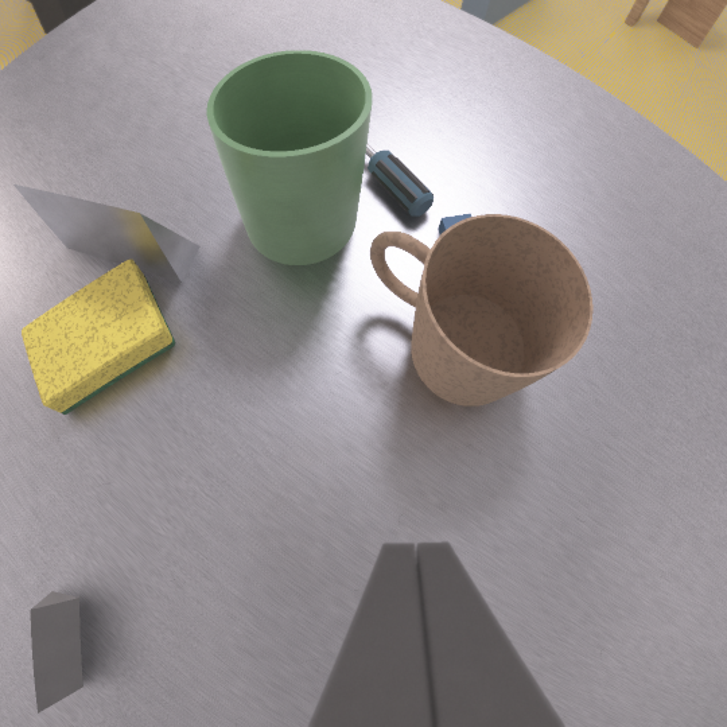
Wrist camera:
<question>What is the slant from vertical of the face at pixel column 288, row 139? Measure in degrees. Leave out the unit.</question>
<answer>2</answer>
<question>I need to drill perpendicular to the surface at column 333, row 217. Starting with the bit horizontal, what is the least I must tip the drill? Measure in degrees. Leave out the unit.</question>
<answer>2</answer>
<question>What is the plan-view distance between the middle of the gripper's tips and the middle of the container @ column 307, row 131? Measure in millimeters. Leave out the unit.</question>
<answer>243</answer>
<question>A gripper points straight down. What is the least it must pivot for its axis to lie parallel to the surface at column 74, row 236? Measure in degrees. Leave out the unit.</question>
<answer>0</answer>
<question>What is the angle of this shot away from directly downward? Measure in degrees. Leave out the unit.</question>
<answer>18</answer>
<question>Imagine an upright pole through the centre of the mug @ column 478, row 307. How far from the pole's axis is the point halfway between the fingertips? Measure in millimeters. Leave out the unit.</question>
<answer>148</answer>
